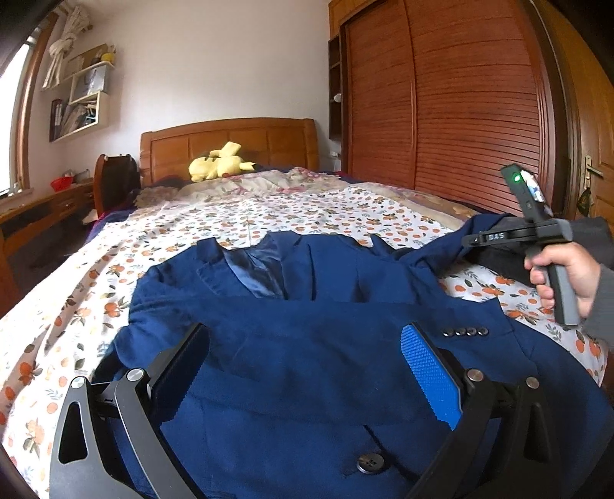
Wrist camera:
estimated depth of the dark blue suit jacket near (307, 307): 0.29m
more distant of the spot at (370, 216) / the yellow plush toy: The yellow plush toy
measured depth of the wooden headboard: 1.64m
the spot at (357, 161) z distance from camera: 1.58m
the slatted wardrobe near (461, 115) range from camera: 0.71m
